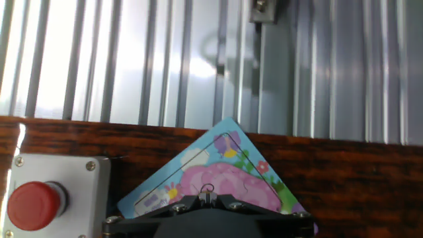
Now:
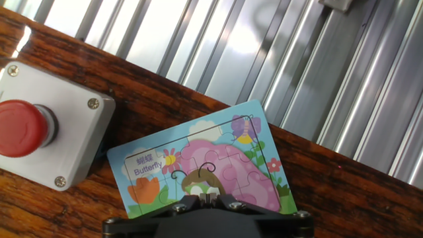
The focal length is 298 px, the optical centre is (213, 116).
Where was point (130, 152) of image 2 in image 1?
[137, 198]
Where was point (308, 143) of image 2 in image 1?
[284, 138]
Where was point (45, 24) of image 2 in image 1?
[35, 115]
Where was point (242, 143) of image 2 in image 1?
[229, 157]
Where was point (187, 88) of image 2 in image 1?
[168, 128]
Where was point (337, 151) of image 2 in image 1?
[312, 135]
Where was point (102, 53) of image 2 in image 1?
[88, 124]
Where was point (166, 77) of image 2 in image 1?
[147, 123]
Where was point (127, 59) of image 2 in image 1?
[110, 120]
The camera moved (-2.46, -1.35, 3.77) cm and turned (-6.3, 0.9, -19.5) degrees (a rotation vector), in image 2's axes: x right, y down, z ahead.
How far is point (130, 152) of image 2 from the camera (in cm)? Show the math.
Match in image 1: (137, 198)
Lens distortion: small
With the camera's turn undone = (137, 198) rotated by (6.3, -0.9, 19.5) degrees = (116, 134)
Parallax in y = 134 − 152 = -18 px
Pixels from centre = 134 − 116 = 18 px
Depth = (focal length × move down − pixels from centre × move ahead) / parallax = (298 × (-1.35) − 18 × 3.77) / (-18) = (-402.3 − 67.86) / (-18) = -470.16 / (-18) = 26.1 cm
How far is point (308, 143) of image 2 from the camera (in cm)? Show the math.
Match in image 1: (284, 138)
Lens distortion: small
With the camera's turn undone = (284, 138) rotated by (6.3, -0.9, 19.5) degrees = (273, 127)
Parallax in x = 273 − 308 = -35 px
Pixels from centre = 273 − 213 = 60 px
Depth = (focal length × move right − pixels from centre × move ahead) / parallax = (298 × (-2.46) − 60 × 3.77) / (-35) = (-733.08 − 226.2) / (-35) = -959.28 / (-35) = 27.4 cm
